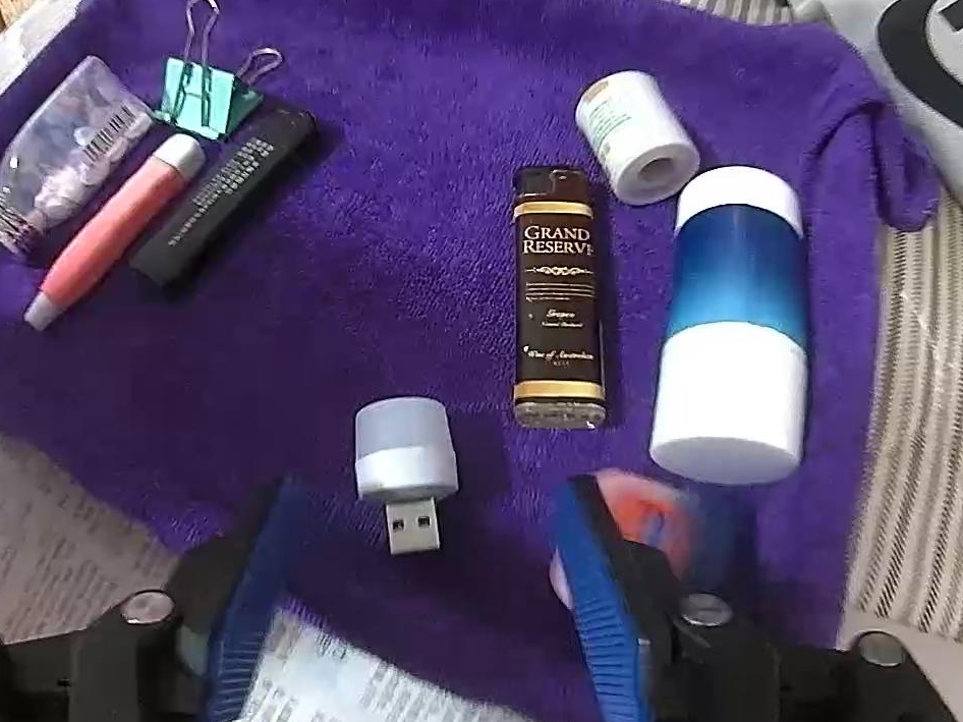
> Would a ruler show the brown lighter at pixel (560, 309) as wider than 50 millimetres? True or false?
false
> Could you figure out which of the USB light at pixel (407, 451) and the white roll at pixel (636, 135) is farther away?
the white roll
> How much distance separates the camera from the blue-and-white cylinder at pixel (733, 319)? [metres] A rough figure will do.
0.13 metres
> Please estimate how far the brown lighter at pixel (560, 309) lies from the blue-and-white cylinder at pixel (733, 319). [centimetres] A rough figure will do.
5 centimetres
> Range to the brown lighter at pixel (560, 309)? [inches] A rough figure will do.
6 inches
